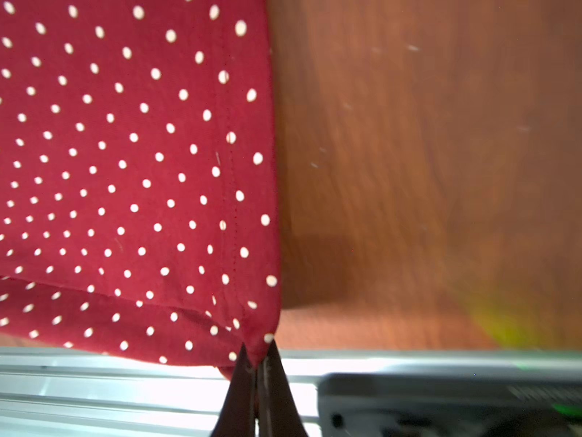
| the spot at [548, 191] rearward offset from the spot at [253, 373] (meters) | 0.021 |
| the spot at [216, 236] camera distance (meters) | 0.104 |
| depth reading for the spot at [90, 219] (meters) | 0.113 |
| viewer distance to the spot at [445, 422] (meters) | 0.128 |
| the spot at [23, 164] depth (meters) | 0.108 |
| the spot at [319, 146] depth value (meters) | 0.093 |
